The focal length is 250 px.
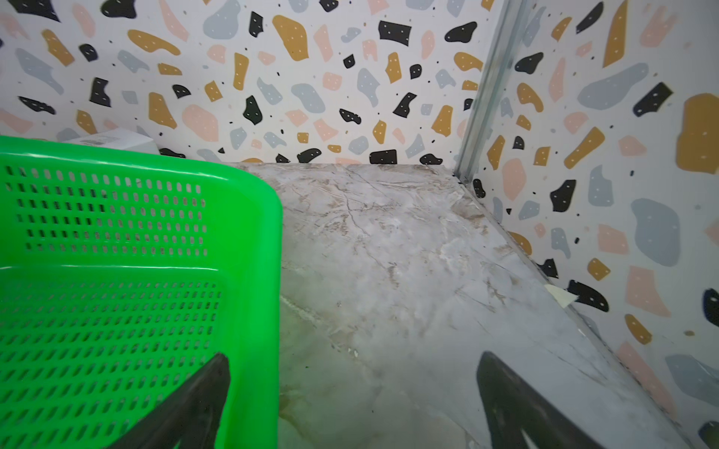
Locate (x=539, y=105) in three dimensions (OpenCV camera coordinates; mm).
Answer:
(273, -160, 369)

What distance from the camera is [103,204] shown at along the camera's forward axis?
208 mm

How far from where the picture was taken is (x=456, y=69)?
0.439 meters

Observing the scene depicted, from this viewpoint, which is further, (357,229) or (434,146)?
(434,146)

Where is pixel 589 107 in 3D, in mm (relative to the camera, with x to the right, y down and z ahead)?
(283, -128, 302)

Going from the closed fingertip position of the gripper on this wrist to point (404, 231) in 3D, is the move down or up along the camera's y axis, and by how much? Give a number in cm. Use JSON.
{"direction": "up", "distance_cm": 3.8}

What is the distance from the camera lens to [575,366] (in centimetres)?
21.1

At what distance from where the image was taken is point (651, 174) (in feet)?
0.810

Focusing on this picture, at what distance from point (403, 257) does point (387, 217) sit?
0.251 ft

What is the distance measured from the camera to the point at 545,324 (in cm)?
24.0

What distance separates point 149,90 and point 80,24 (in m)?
0.099

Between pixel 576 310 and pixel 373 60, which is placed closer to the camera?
pixel 576 310

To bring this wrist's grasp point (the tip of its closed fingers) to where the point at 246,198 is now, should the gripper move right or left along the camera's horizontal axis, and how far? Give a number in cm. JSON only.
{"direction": "left", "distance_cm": 8.7}

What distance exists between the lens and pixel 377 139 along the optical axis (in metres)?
0.492

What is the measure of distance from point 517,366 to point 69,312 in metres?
0.359

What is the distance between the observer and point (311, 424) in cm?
16.9

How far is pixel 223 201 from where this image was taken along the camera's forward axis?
8.64 inches

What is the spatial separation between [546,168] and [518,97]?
12.8 centimetres

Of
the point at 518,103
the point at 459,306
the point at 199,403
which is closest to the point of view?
the point at 199,403

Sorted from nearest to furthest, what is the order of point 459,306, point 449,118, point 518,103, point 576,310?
point 459,306
point 576,310
point 518,103
point 449,118

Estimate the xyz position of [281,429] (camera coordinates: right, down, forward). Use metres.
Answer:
(-0.048, 0.128, 0.165)

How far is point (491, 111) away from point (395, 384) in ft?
1.507

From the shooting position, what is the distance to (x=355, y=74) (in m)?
0.428

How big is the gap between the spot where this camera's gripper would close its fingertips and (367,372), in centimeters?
11.8

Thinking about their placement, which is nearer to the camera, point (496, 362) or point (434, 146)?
point (496, 362)

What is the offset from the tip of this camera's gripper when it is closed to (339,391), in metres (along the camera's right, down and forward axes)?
(-0.010, 0.066, 0.091)

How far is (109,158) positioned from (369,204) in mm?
283
